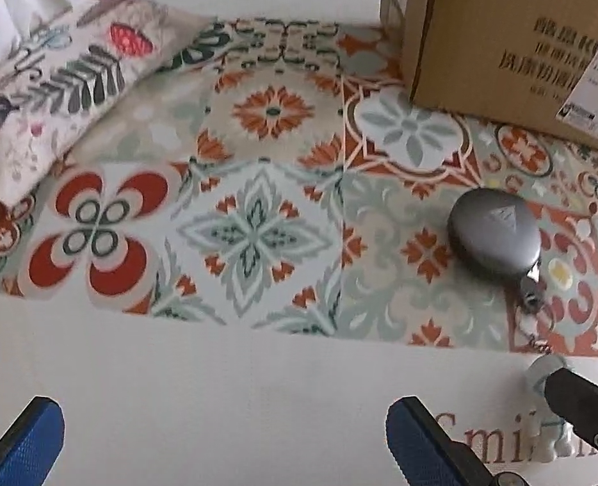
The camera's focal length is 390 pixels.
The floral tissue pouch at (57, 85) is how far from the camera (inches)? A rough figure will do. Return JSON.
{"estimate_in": 8}

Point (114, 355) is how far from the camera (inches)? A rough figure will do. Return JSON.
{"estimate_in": 7}

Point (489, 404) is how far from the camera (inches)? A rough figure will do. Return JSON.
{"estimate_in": 7}

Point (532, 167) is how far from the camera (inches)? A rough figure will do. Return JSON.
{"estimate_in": 10}

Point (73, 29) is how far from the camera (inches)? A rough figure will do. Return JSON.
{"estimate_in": 9}

